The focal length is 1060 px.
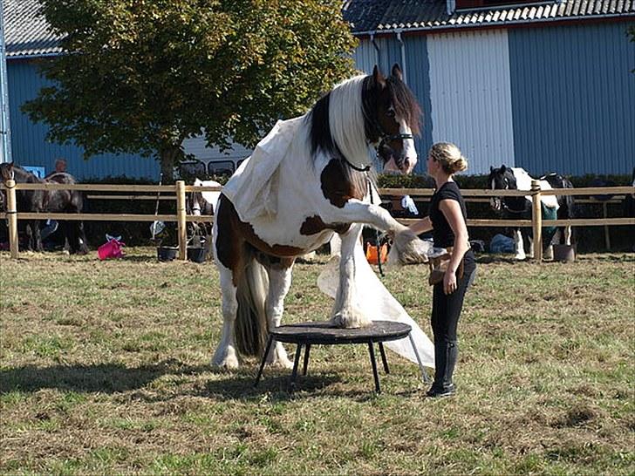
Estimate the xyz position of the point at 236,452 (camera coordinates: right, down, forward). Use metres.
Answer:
(-0.46, 1.23, 6.09)

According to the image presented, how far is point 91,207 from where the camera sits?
22.5m

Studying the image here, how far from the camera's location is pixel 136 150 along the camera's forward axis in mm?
22188

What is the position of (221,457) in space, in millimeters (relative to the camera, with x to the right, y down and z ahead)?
(-547, 1246, 6012)

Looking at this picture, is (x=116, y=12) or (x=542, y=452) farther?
(x=116, y=12)

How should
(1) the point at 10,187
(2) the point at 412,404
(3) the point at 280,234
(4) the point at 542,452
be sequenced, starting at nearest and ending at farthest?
(4) the point at 542,452, (2) the point at 412,404, (3) the point at 280,234, (1) the point at 10,187

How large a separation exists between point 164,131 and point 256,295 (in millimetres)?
12812

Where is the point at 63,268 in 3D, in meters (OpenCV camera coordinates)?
(-3.97, 0.48, 16.52)

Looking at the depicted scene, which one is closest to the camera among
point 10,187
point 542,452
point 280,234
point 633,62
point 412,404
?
point 542,452

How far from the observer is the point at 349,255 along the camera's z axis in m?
7.82

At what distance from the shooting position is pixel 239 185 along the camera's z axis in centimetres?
831

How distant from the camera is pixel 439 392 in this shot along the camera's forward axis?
23.4 ft

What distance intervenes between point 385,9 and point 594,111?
236 inches

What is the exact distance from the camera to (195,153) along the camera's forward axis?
2936 cm

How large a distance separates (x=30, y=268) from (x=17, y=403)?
9.36m

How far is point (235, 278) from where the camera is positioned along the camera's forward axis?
8844 millimetres

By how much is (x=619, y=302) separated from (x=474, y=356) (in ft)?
12.1

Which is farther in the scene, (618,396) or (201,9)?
(201,9)

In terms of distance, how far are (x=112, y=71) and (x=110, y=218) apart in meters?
3.41

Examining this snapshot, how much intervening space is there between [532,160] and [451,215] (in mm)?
19385

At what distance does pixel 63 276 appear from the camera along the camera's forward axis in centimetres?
1531

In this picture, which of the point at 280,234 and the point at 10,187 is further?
the point at 10,187

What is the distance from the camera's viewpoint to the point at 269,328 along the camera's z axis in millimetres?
8867
